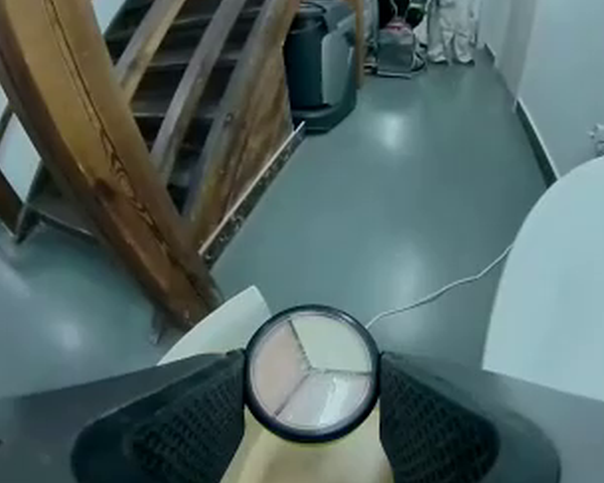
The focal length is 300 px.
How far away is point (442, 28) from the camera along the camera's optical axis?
2232 millimetres

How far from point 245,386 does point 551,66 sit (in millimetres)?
1945

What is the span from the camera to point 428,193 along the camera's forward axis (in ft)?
4.182

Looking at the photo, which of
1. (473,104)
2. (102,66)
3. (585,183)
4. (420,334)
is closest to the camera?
(585,183)

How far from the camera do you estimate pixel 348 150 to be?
5.147ft

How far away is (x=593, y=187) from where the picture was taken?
0.146 meters

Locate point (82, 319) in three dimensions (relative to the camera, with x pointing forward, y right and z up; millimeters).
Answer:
(1019, -847, -315)

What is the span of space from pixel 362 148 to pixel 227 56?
0.854 metres

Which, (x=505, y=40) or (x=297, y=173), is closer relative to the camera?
(x=297, y=173)

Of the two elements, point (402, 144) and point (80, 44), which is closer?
point (80, 44)

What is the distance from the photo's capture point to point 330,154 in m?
1.562

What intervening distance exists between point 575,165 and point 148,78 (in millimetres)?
1920

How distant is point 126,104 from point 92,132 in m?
0.091

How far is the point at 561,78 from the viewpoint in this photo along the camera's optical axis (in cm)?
102.9

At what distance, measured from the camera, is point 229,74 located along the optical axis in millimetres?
1066

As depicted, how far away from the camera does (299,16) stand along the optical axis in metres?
1.255

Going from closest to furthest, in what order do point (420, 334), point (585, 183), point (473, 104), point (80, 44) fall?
point (585, 183)
point (80, 44)
point (420, 334)
point (473, 104)

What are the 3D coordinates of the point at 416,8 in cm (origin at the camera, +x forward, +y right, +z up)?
(221.7, 106.9, 217.1)

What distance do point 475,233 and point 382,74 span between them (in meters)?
1.826

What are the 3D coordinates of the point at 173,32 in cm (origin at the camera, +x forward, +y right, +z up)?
(121.3, -64.7, 101.1)

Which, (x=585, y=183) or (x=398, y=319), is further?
(x=398, y=319)

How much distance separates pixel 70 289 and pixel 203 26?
1.326 metres

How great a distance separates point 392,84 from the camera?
2160mm
